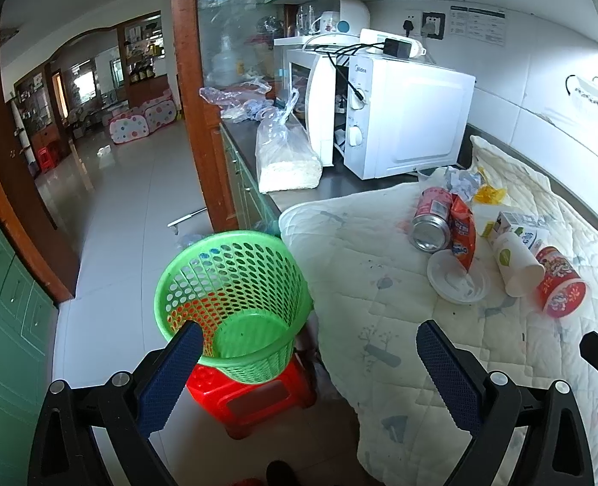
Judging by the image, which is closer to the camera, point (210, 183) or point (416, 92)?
point (416, 92)

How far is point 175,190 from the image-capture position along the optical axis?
198.7 centimetres

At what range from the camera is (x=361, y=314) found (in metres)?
0.297

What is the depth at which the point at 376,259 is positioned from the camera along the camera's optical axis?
1.168 feet

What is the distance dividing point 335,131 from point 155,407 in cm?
59.7

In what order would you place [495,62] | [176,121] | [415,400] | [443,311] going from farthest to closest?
1. [176,121]
2. [495,62]
3. [443,311]
4. [415,400]

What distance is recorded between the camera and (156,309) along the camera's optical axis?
1.237 ft

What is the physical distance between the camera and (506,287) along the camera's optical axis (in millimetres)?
284

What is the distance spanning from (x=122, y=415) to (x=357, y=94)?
46.2cm

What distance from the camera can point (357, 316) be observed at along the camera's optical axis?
296mm

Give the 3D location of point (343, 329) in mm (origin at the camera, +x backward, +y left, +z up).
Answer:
(-295, -52, -101)

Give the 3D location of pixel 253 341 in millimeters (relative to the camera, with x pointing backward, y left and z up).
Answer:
(-592, 111, -235)

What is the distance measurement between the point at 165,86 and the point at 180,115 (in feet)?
2.868

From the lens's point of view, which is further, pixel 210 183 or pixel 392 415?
pixel 210 183

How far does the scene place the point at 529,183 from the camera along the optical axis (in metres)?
0.384

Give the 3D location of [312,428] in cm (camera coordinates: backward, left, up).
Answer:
(-79.6, -4.3, -68.0)

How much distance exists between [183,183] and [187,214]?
1.605 feet

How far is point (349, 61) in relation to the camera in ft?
1.287

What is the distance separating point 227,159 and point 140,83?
429.3 centimetres

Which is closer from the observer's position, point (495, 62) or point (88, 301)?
point (495, 62)

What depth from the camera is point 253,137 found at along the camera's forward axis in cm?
73.7

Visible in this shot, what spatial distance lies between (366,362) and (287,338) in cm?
12.7

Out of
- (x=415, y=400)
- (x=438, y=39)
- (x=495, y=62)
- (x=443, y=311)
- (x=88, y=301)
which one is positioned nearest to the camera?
(x=415, y=400)
